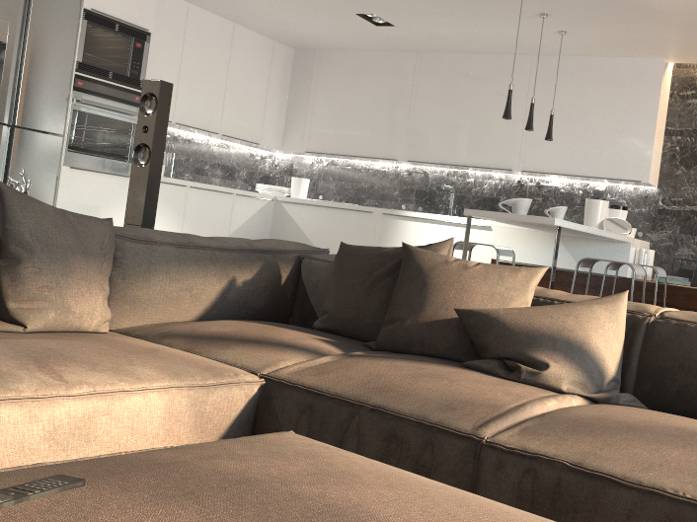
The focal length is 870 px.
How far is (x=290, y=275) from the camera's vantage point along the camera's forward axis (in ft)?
10.8

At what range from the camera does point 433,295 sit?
8.63 ft

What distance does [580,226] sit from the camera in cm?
539

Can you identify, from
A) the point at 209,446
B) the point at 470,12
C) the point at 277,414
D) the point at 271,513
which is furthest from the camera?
the point at 470,12

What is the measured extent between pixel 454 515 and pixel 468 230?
14.3 feet

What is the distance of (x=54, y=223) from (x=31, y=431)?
28.9 inches

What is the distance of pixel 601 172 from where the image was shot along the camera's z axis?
7108 millimetres

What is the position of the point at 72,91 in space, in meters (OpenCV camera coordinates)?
(-1.92, -1.19, 6.19)

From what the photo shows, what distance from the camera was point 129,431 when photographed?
1.94m

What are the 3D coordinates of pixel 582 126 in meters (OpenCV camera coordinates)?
(1.99, -1.14, 7.20)

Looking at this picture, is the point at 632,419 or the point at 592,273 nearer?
the point at 632,419

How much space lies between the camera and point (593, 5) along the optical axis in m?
5.72

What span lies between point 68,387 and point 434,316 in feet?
3.66

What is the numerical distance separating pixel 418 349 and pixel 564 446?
839 mm

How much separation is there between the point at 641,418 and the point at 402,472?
0.76 metres

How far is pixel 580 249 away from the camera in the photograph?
22.4 ft

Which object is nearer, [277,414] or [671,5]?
[277,414]

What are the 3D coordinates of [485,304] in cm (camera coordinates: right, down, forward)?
(41, 13, 258)

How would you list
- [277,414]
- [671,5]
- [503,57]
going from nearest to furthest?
[277,414] < [671,5] < [503,57]

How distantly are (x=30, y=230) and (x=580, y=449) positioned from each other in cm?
145

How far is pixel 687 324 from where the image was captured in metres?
2.36

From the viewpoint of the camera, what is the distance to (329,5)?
6777 mm

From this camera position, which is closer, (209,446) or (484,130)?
(209,446)
